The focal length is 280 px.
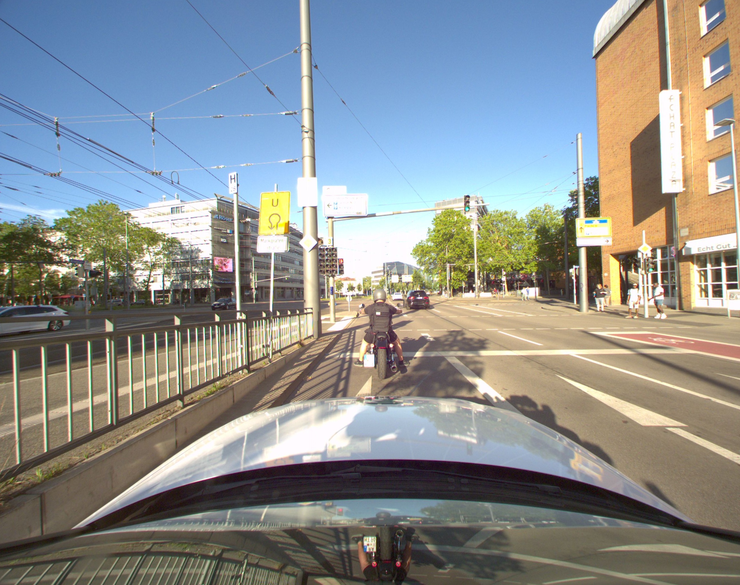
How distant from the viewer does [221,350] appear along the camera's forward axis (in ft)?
11.6

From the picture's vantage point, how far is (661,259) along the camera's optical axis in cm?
1756

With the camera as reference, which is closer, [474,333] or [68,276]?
[474,333]

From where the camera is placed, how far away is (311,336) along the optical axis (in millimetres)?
8441

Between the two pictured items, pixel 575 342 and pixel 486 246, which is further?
pixel 486 246

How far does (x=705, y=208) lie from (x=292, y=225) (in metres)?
21.5

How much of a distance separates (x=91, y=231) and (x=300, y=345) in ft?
212

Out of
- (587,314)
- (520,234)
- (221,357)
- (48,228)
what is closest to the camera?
(221,357)

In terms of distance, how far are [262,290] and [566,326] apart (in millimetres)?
77289

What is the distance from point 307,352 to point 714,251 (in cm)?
2113

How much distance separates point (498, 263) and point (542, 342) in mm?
55773

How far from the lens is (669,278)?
67.6 feet

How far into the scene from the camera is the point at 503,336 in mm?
9321

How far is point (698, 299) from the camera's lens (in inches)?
604

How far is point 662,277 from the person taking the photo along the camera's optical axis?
17.4 meters

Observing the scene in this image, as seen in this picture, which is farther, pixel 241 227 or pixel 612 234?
pixel 612 234

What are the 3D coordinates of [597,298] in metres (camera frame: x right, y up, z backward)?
(14.22, -0.47, -17.71)

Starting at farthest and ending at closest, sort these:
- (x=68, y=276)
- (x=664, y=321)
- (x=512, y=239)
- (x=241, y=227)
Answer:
(x=68, y=276), (x=512, y=239), (x=664, y=321), (x=241, y=227)

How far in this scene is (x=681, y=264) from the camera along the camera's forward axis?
15913mm

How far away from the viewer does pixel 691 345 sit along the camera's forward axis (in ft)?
24.3

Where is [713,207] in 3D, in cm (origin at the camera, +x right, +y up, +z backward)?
(1749, 424, -1430)

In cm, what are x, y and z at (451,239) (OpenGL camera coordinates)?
(1805, 1205, -6536)

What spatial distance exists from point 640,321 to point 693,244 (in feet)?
21.8
